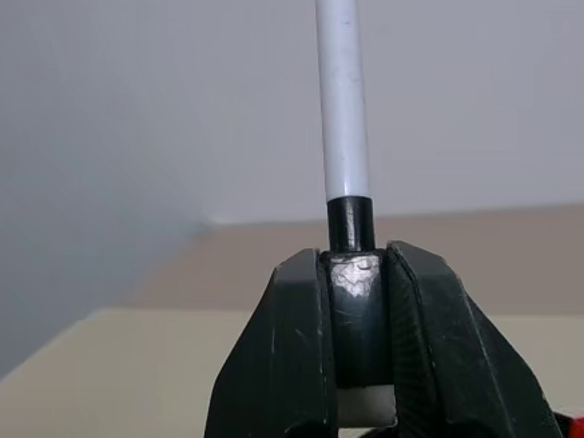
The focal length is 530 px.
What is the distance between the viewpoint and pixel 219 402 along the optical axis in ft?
0.21

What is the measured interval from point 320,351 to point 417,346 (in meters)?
0.01

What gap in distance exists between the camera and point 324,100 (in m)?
0.11

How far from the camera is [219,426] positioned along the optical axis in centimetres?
6.2

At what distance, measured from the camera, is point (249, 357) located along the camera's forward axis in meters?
0.07

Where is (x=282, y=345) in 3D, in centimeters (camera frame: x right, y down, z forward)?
(-0.1, 1.6, 6.8)

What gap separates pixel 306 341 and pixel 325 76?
2.32 inches

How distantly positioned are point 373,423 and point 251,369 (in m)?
0.03

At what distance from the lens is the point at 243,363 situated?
6.7 cm

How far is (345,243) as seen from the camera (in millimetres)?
99

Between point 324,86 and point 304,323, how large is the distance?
55 millimetres

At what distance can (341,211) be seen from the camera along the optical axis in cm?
10.1

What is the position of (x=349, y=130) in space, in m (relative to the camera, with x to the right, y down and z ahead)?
(0.011, -0.017, 0.103)

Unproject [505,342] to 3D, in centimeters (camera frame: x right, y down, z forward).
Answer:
(2.8, 1.6, 6.7)

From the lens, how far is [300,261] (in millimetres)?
88

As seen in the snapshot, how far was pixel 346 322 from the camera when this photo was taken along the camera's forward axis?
89 mm
